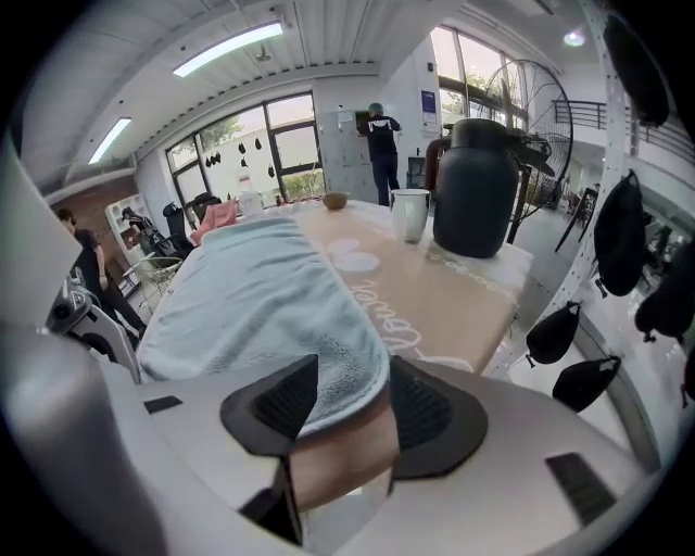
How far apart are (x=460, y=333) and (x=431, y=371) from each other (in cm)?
9.4

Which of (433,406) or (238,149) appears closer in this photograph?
(433,406)

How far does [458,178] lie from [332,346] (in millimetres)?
286

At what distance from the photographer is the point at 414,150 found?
257.3 cm

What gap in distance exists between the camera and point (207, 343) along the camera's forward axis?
150 millimetres

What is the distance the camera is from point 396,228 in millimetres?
316

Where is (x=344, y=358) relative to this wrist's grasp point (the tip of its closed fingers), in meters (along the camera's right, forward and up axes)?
(0.002, 0.029, -0.020)

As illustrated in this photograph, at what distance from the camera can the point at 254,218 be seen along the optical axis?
2815 millimetres

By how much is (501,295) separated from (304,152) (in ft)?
12.418

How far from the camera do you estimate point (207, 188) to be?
2.780 metres

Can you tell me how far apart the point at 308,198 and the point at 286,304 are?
3.403 m

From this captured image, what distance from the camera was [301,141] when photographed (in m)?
2.646

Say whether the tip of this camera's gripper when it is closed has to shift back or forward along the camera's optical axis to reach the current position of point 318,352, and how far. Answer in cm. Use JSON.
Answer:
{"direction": "forward", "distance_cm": 3.6}

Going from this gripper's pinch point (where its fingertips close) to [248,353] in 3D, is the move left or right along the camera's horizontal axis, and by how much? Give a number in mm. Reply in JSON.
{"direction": "left", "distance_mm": 97}

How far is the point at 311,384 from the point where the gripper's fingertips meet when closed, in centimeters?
2.9

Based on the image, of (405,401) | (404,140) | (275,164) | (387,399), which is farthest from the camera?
(275,164)

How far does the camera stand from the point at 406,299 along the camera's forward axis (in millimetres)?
188

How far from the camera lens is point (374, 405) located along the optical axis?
10.1 centimetres

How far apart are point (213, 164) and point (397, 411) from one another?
463.0 centimetres

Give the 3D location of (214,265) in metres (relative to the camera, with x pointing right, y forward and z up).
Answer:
(-0.313, 0.315, 0.024)

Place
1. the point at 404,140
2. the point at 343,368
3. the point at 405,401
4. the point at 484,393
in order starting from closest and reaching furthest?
1. the point at 484,393
2. the point at 405,401
3. the point at 343,368
4. the point at 404,140

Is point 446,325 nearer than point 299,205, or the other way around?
point 446,325

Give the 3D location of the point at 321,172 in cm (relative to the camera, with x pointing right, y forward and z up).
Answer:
(-58.2, 303.0, 214.3)

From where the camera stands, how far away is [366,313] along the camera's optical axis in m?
0.177

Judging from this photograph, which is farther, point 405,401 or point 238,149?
point 238,149

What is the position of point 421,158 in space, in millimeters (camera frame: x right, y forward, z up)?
(1353, 2559, 2228)

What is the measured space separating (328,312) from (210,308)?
7.39 inches
